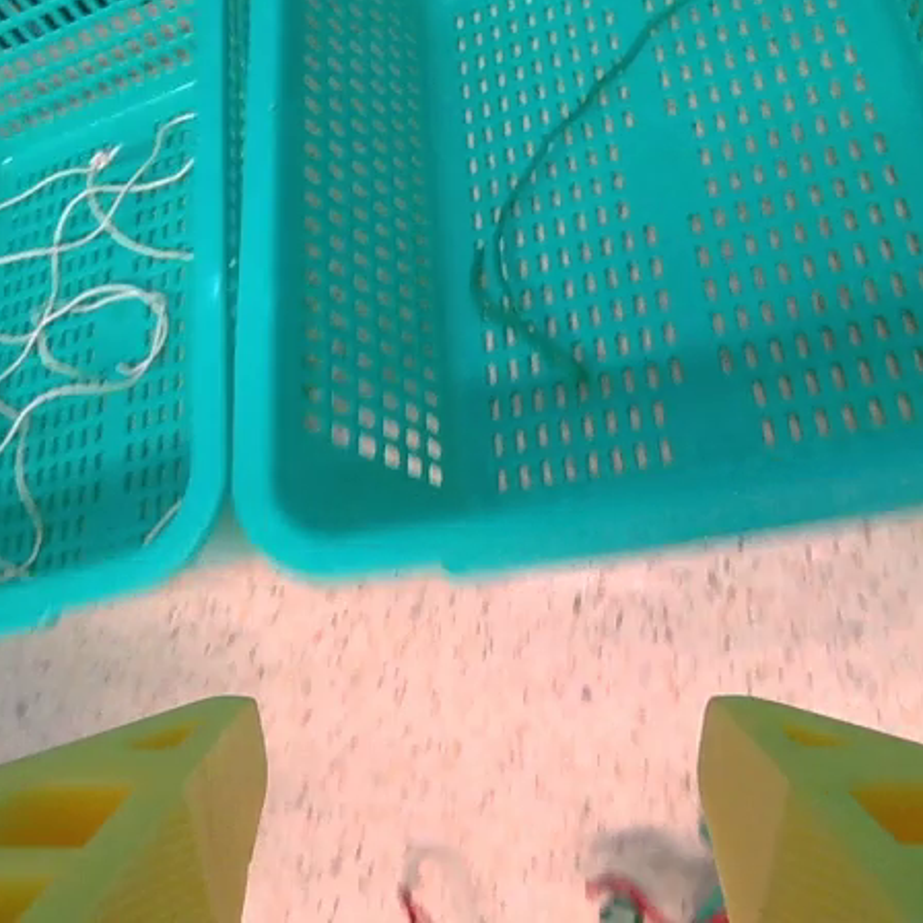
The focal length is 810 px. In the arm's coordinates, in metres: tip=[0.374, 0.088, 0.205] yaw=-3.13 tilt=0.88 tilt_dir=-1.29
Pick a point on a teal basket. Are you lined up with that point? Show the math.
Teal basket: at (821, 244)
Spot straight below the gripper: (663, 750)
Error right in the image ≈ 0.075 m
Error up in the image ≈ 0.175 m
Image right, in the arm's axes = (cos(yaw), sin(yaw)) = (cos(-3.13), sin(-3.13)) = (-1.000, -0.012)
Image up, in the arm's axes = (-sin(yaw), cos(yaw)) = (0.012, -1.000)
Move = error right × image right + error up × image up = 0.075 × (-1.000, -0.012) + 0.175 × (0.012, -1.000) = (-0.073, -0.176) m
Target = tip + move = (0.374, 0.088) + (-0.073, -0.176) = (0.301, -0.088) m
Distance to move = √((-0.073)² + (-0.176)²) = 0.191 m
Lined up (within 0.02 m)? 0.191 ≥ 0.02, so no
